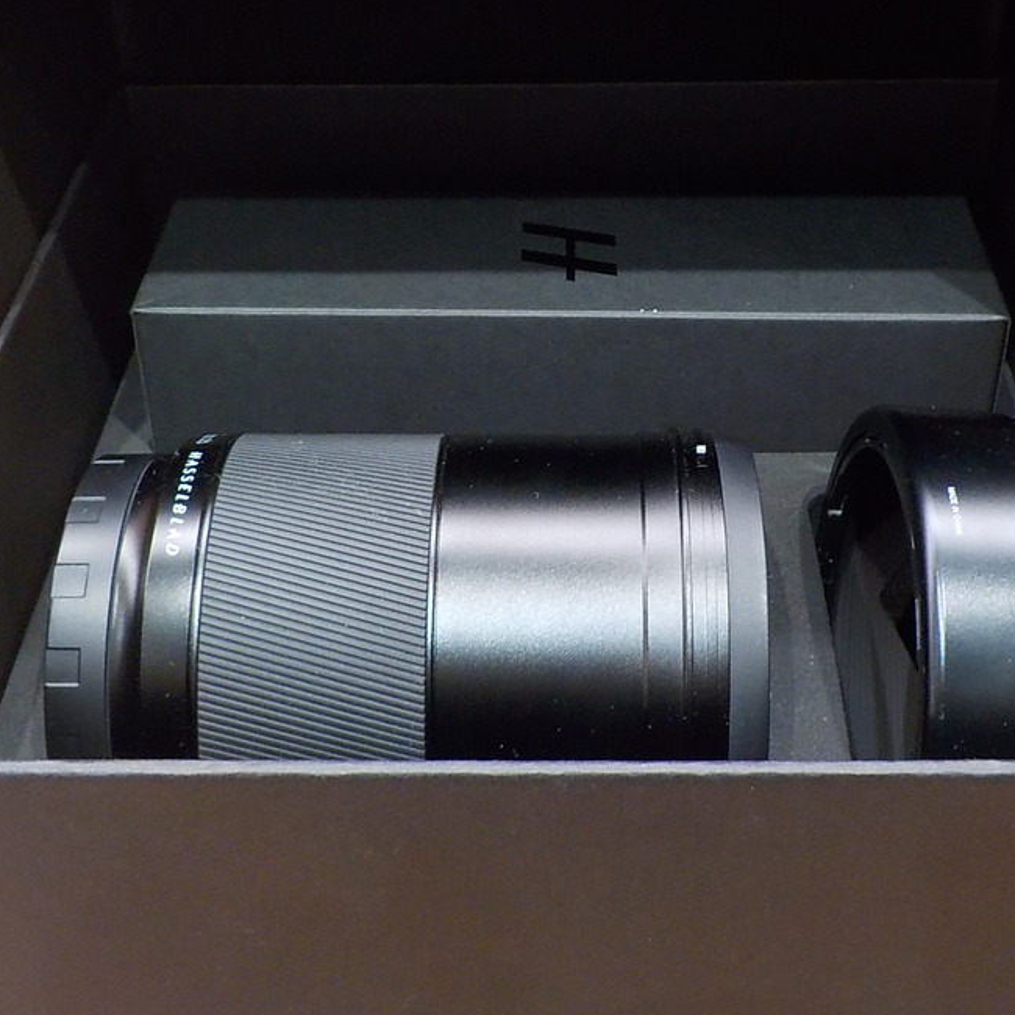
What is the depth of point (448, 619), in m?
0.260
